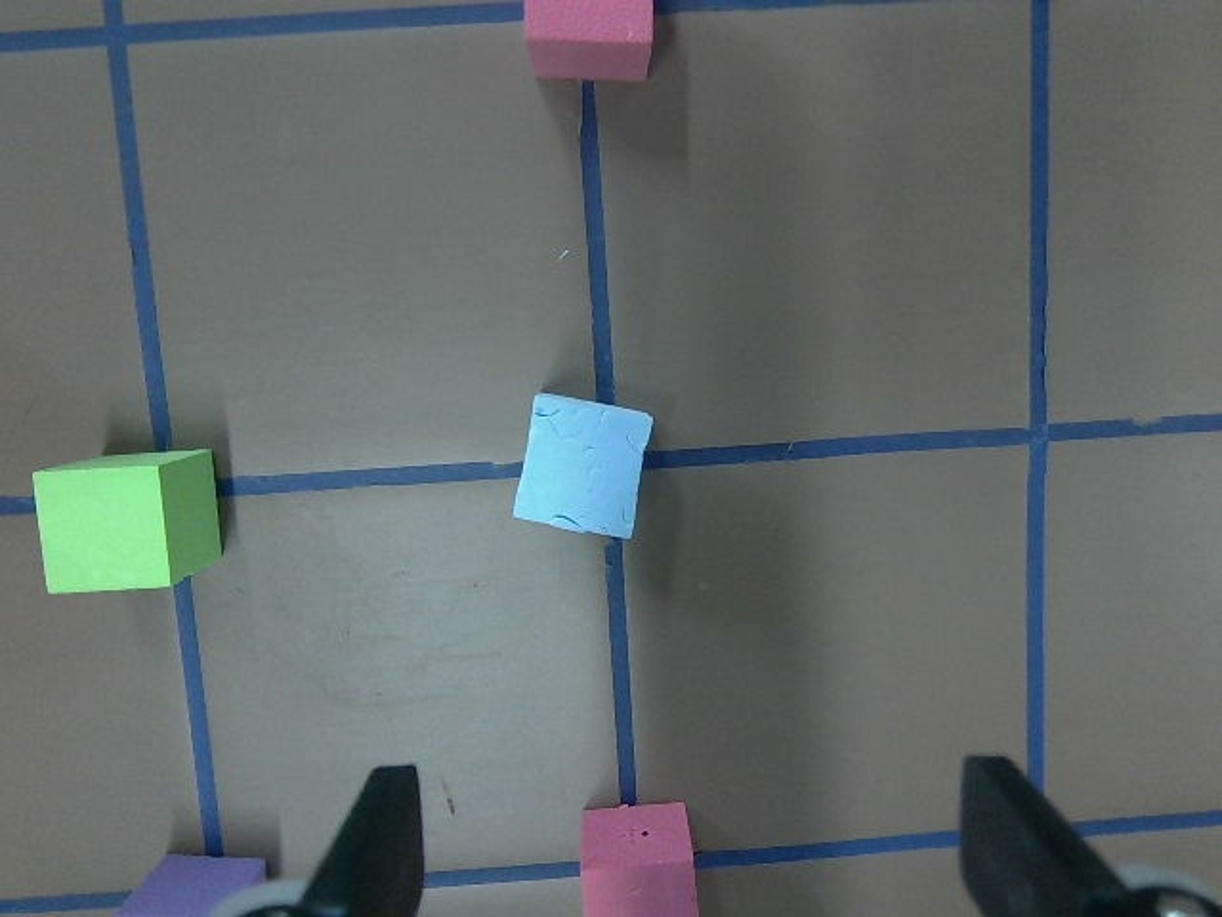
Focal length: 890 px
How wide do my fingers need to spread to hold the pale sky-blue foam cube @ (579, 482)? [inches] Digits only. 2
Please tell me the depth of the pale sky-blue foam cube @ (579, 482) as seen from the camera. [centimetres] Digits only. 43
